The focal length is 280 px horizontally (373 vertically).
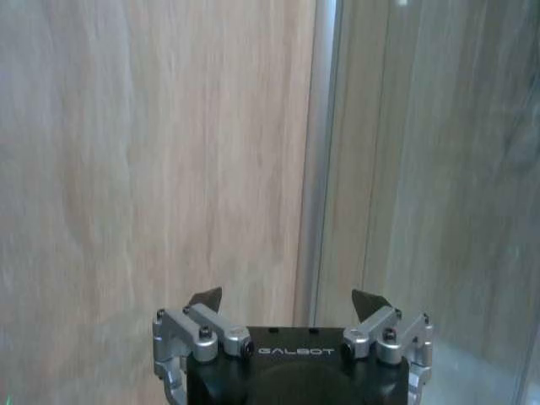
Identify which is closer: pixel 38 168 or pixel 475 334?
pixel 38 168

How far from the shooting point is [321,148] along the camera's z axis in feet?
1.83

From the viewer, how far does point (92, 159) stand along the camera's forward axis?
26.9 cm

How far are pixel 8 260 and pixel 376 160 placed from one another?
1.703ft

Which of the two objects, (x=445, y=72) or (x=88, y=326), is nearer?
(x=88, y=326)

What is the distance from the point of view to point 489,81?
1.365 ft

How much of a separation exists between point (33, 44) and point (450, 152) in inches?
21.26

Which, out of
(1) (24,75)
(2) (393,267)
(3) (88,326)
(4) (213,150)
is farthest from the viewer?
(2) (393,267)

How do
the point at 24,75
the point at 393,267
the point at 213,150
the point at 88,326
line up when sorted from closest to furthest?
the point at 24,75
the point at 88,326
the point at 213,150
the point at 393,267

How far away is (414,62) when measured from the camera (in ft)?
1.55

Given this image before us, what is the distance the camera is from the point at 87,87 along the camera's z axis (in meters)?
0.26

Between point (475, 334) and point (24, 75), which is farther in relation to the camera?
point (475, 334)

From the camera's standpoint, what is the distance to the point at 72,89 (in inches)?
9.75

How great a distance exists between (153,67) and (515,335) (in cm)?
57.8

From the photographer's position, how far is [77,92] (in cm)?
25.1

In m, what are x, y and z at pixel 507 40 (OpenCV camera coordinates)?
(0.343, -0.182, 0.401)

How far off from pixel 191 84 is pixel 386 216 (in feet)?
1.26

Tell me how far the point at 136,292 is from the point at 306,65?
15.88 inches

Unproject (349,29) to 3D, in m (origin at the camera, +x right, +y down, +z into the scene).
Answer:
(0.145, -0.255, 0.525)

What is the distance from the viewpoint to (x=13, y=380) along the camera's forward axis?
0.814 feet

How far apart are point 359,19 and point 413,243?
329mm

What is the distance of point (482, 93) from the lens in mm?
422

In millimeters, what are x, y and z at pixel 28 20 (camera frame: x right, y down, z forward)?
(-198, -112, 220)
